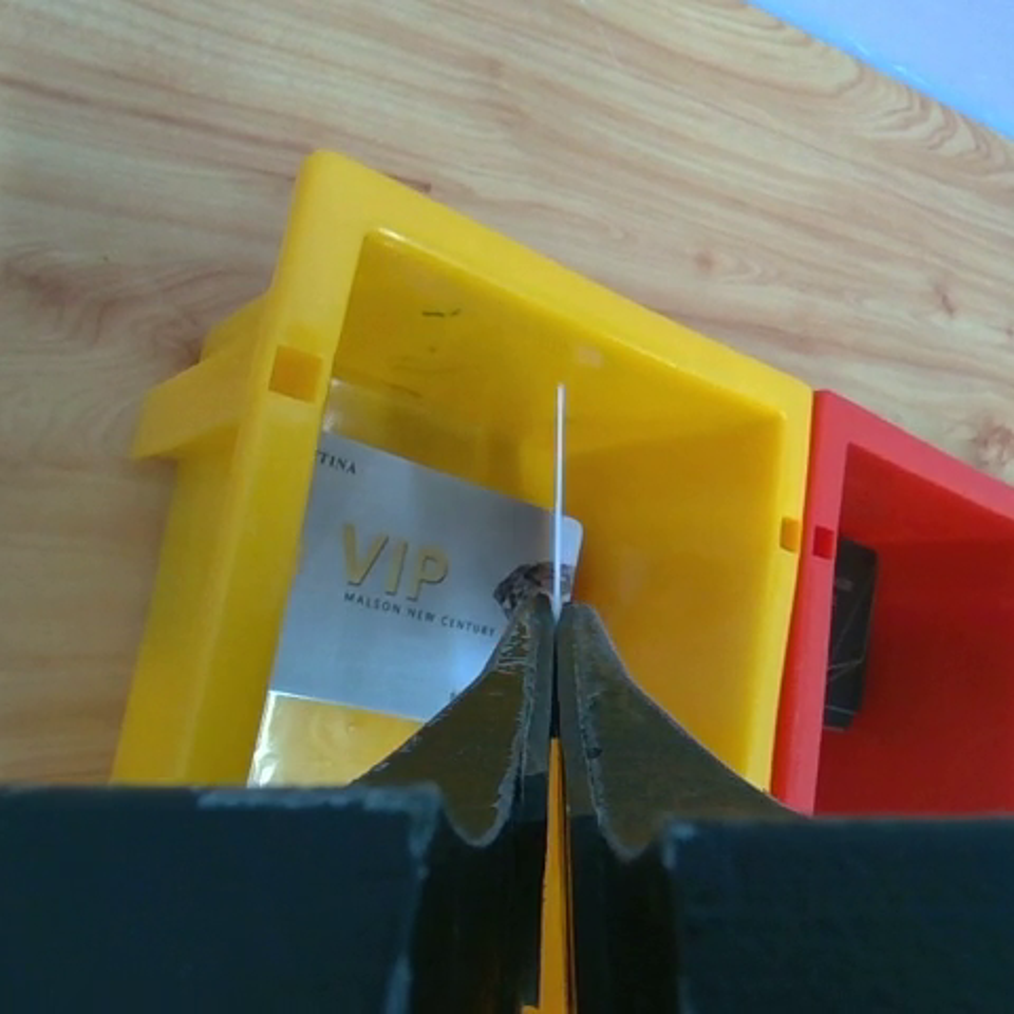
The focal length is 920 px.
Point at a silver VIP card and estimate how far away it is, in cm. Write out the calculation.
Position in the image: (421, 548)
Endpoints: (394, 713), (443, 473)
Apparent span = sqrt((443 - 394)^2 + (713 - 473)^2) = 245 px
Physical span ≈ 5.4 cm
Distance = focal length * physical span / apparent span = 920 * 5.4 / 245 = 20.3 cm
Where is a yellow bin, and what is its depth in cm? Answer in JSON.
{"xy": [415, 332], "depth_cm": 17.5}
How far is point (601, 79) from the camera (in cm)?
27.5
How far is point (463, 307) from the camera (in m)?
0.161
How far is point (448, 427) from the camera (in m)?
0.221
